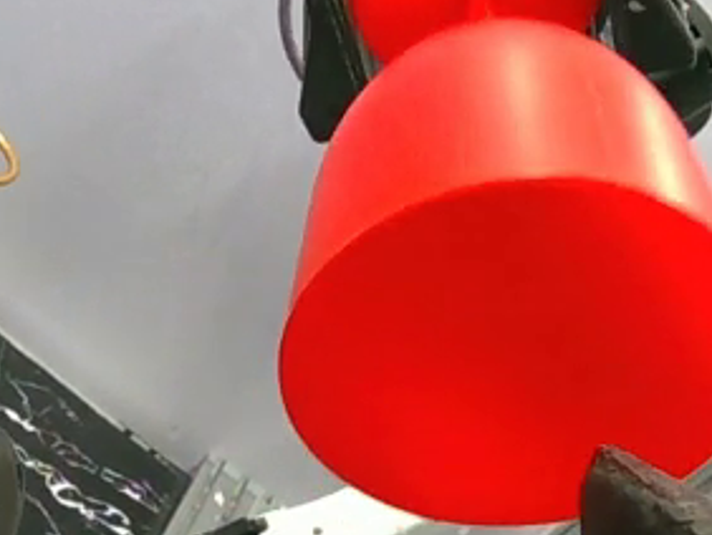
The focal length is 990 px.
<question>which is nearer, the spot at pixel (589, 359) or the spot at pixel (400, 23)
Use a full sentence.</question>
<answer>For the spot at pixel (589, 359) versus the spot at pixel (400, 23), closer to the camera is the spot at pixel (589, 359).</answer>
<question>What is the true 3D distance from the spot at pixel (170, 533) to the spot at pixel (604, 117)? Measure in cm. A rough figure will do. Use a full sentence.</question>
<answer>A straight line from the spot at pixel (170, 533) to the spot at pixel (604, 117) would be 73 centimetres long.</answer>
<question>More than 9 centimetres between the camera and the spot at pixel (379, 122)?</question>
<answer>Yes.</answer>
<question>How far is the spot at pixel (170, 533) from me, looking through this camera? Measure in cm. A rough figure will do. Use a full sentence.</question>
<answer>In camera coordinates, the spot at pixel (170, 533) has a depth of 82 centimetres.</answer>
